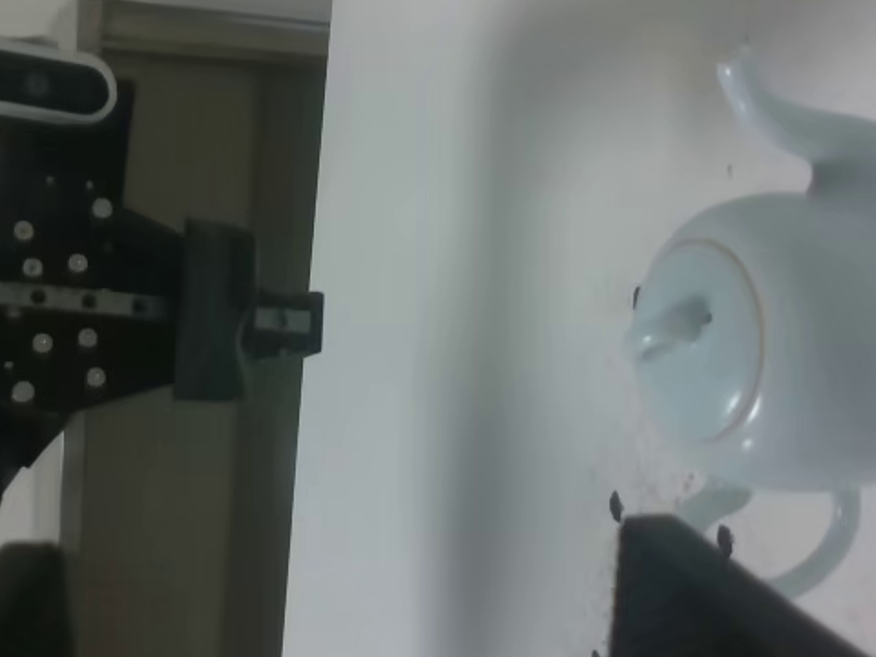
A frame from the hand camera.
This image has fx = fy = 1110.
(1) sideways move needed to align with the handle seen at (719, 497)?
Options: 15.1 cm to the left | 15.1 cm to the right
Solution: 15.1 cm to the right
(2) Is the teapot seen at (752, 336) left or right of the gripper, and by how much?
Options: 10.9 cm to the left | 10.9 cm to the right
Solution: 10.9 cm to the right
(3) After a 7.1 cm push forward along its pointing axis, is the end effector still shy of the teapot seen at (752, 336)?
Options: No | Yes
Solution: Yes
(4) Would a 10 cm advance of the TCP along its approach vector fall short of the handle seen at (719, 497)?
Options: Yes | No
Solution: Yes
